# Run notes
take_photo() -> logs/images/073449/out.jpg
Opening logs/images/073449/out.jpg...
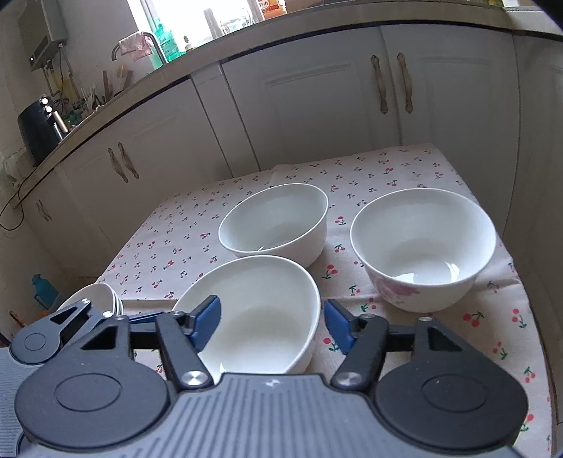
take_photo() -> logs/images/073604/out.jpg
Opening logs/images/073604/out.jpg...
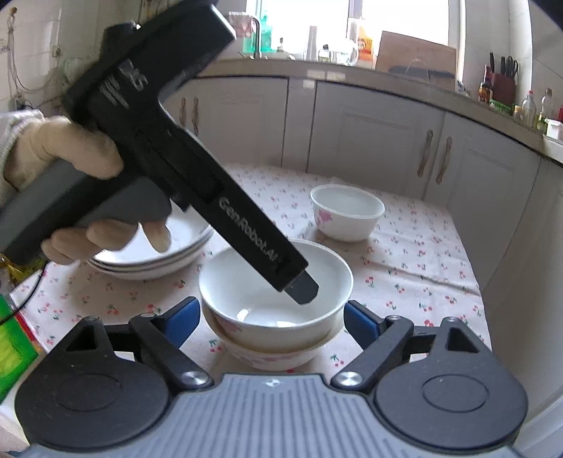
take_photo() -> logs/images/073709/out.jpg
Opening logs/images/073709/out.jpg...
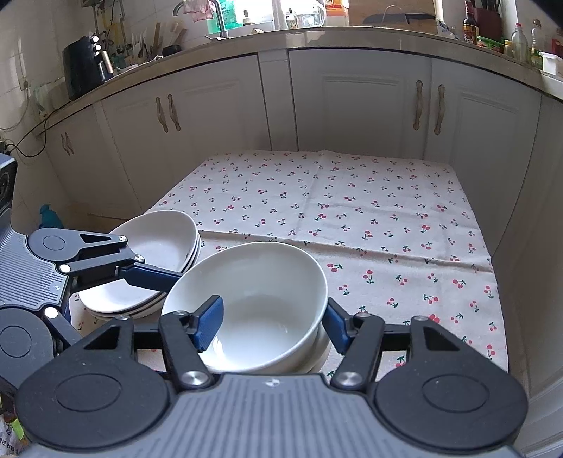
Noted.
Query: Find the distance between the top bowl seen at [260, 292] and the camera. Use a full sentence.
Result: The camera depth at the top bowl seen at [260, 292] is 18.4 cm.
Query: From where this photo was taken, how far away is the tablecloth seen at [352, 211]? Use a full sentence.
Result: Relative to the camera, the tablecloth seen at [352, 211] sits at a depth of 37.1 cm.
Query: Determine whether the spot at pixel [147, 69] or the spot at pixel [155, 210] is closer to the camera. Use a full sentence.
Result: In the depth comparison of the spot at pixel [147, 69] and the spot at pixel [155, 210], the closer one is the spot at pixel [155, 210].
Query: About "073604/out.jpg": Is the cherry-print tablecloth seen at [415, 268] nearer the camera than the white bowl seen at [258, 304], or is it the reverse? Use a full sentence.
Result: Of the cherry-print tablecloth seen at [415, 268] and the white bowl seen at [258, 304], the lower depth value goes to the white bowl.
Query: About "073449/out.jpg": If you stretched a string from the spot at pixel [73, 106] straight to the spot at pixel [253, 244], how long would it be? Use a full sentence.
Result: The spot at pixel [73, 106] and the spot at pixel [253, 244] sit about 167.7 cm from each other.
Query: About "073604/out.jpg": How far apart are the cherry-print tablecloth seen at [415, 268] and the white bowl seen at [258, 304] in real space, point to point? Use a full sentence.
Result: A string stretched from the cherry-print tablecloth seen at [415, 268] to the white bowl seen at [258, 304] would measure 24.1 cm.
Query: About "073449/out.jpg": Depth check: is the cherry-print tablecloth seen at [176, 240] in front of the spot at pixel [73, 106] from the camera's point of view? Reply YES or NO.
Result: YES
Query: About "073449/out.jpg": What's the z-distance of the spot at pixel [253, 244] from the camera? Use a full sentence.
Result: The photo places the spot at pixel [253, 244] at a depth of 29.0 cm.
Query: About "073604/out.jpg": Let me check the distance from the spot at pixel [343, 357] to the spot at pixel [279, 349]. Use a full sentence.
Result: The spot at pixel [343, 357] and the spot at pixel [279, 349] sit about 9.8 cm from each other.
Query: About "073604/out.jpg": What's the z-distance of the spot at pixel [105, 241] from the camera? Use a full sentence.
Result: The distance from the camera to the spot at pixel [105, 241] is 11.9 cm.
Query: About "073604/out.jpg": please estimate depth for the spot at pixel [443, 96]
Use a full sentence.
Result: The camera is separated from the spot at pixel [443, 96] by 49.0 cm.
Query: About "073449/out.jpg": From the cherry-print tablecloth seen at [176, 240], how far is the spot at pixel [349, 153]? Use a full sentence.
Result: Taking depth into account, the cherry-print tablecloth seen at [176, 240] and the spot at pixel [349, 153] are 46.1 cm apart.
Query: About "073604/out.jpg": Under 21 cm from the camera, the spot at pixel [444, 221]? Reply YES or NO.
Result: NO
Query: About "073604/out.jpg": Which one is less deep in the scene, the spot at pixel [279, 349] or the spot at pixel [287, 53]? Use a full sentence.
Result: In the depth comparison of the spot at pixel [279, 349] and the spot at pixel [287, 53], the closer one is the spot at pixel [279, 349].
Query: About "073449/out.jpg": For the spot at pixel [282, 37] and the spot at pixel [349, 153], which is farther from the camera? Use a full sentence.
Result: Between the spot at pixel [282, 37] and the spot at pixel [349, 153], the one lying at greater depth is the spot at pixel [349, 153].
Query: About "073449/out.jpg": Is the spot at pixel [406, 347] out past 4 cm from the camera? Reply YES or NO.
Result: YES
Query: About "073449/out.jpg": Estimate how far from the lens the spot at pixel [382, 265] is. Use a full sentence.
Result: Relative to the camera, the spot at pixel [382, 265] sits at a depth of 21.5 cm.
